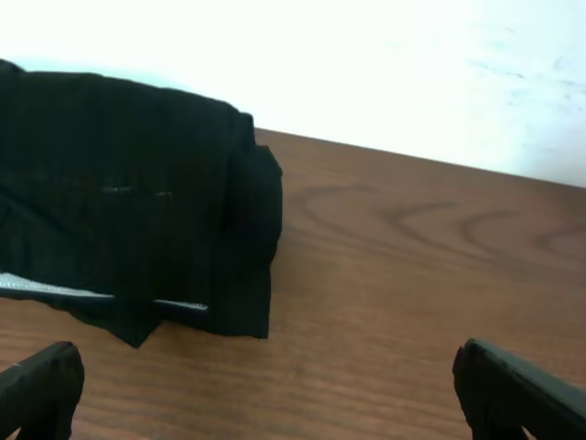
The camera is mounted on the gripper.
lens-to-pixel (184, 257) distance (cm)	33.4
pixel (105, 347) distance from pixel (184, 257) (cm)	9.7
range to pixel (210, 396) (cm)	31.8
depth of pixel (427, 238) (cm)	46.3
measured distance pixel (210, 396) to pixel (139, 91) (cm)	30.8
